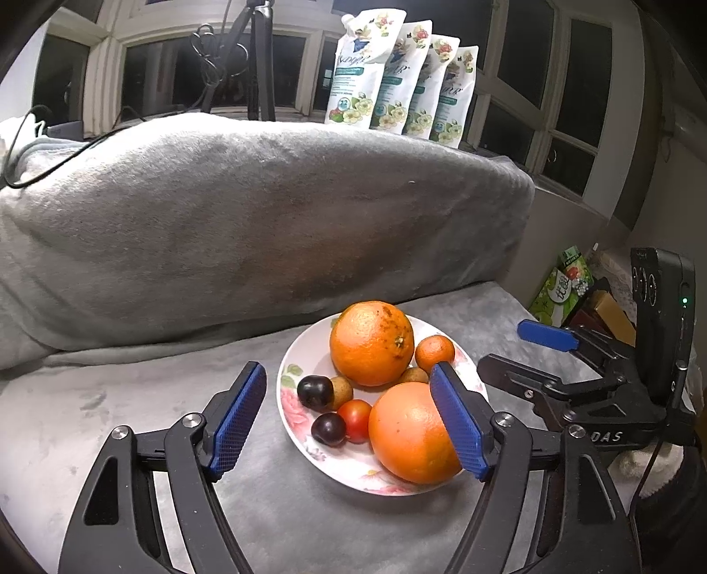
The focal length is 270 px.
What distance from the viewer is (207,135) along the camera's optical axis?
0.145m

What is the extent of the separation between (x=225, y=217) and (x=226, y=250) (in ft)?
0.088

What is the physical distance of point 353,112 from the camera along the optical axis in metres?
0.340

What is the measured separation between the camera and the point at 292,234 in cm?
20.8

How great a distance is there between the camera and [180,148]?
13.7cm

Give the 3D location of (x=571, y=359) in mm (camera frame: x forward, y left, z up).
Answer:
(289, -325, -96)

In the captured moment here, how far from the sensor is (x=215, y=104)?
0.678 meters

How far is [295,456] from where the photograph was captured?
0.176m

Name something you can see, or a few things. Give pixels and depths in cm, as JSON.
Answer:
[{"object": "flowered plate", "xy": [305, 446], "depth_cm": 15.7}, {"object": "dark plums", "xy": [315, 391], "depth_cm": 18.5}]

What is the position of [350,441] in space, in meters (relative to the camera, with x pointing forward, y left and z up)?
(0.182, -0.002, -0.110)

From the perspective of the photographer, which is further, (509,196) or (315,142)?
(509,196)

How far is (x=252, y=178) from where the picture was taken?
0.547 feet

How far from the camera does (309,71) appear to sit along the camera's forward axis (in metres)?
0.693

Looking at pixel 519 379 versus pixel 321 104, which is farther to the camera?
pixel 321 104

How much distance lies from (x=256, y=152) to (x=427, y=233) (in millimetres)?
202

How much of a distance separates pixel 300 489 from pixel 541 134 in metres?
2.139

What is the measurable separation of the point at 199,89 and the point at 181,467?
1039 mm

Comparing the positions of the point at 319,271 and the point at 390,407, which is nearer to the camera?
the point at 390,407
